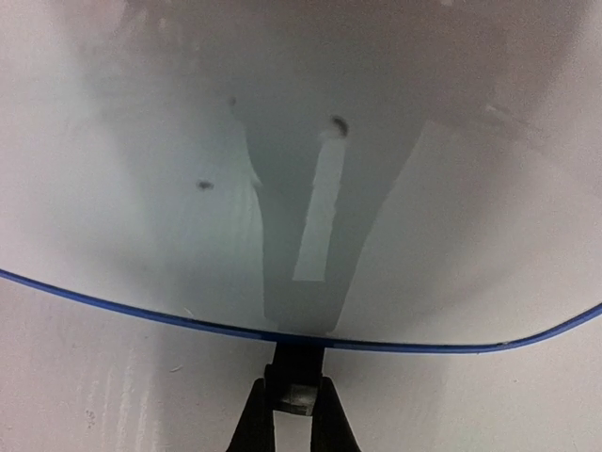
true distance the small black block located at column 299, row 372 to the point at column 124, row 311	64 mm
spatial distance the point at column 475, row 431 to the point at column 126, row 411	135 mm
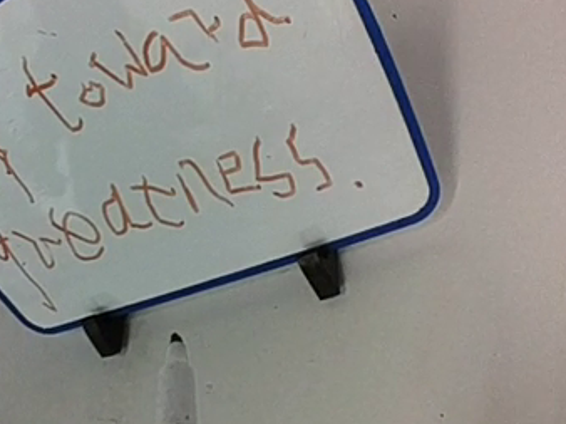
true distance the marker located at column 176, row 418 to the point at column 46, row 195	246 mm
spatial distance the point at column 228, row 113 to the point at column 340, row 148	59 mm
